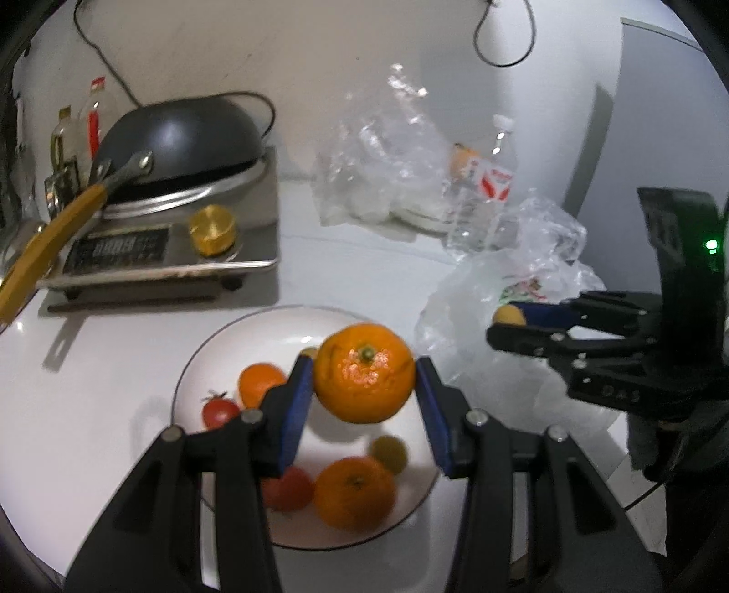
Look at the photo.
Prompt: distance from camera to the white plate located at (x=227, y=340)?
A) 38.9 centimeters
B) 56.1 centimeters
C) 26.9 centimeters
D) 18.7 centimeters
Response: D)

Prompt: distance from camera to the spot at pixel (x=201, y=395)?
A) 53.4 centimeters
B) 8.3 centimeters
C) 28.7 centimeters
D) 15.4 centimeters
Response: D)

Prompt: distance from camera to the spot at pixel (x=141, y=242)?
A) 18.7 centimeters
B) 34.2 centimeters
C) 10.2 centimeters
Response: A)

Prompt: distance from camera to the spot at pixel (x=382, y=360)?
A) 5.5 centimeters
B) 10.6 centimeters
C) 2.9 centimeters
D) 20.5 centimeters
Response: B)

